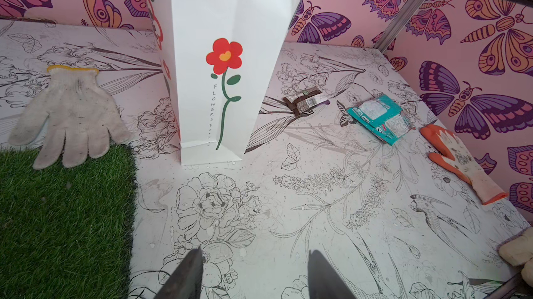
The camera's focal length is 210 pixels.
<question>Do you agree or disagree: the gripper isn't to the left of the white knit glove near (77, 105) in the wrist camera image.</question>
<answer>Agree</answer>
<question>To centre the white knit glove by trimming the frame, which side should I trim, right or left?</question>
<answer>Right</answer>
